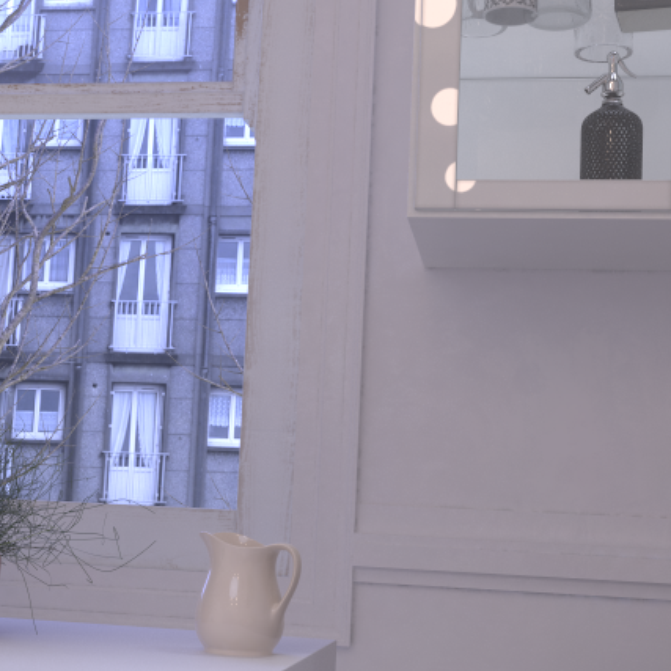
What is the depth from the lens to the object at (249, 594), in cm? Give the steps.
Opposite edges: (237, 533), (237, 656)
Physical size across the view ≈ 15.8 cm
Size in the image = 656 - 533 = 123 px
Focal length ≈ 1390 px
Depth = focal length * physical size / size in the image = 1390 * 15.8 / 123 = 178.6 cm
